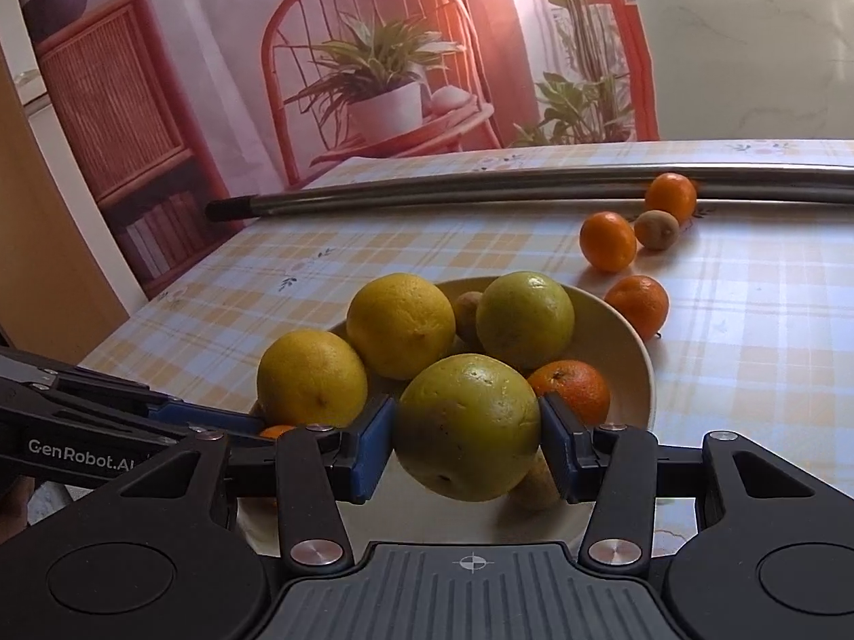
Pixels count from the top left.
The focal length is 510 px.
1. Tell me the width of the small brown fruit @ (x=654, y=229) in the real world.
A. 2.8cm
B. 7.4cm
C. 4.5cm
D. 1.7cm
A
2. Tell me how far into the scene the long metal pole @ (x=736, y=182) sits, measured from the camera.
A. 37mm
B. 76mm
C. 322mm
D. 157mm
C
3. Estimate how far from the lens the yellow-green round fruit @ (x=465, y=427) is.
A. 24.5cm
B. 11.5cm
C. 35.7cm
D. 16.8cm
B
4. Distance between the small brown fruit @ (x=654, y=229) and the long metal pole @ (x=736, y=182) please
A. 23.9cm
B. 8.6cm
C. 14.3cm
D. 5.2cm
B
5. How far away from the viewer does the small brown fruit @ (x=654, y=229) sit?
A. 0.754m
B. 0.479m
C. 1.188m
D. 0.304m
D
